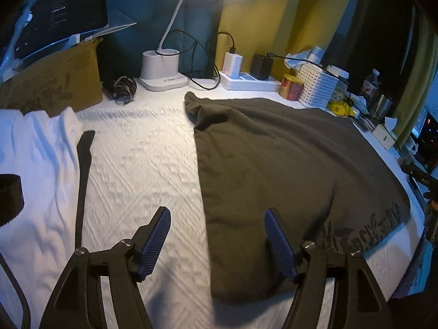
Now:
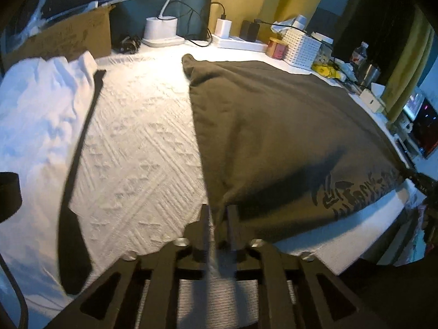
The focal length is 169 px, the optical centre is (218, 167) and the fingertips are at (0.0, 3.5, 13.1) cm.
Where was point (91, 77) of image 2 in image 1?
[74, 150]
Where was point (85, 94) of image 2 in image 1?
[70, 177]
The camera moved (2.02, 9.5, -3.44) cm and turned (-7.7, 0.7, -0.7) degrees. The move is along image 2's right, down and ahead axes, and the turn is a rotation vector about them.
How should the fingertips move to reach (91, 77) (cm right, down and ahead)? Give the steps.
In image 1: (74, 150)
Lens distortion: too large to triangulate
Estimated depth ≈ 17.6 cm
Right of the camera ≈ -19.3 cm
Down from the camera ≈ -13.7 cm
From the fingertips = (right, down, depth) - fingertips = (-19.3, -13.7, 17.6) - (0.0, 3.5, 13.1) = (-19.3, -17.2, 4.5) cm
Between the fingers? no
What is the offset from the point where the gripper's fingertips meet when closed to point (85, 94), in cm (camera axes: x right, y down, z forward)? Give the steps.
In image 1: (70, 177)
Lens distortion: too large to triangulate
Estimated depth ≈ 16.3 cm
Right of the camera ≈ -18.2 cm
Down from the camera ≈ -9.9 cm
From the fingertips = (right, down, depth) - fingertips = (-18.2, -9.9, 16.3) - (0.0, 3.5, 13.1) = (-18.2, -13.4, 3.2) cm
Between the fingers? no
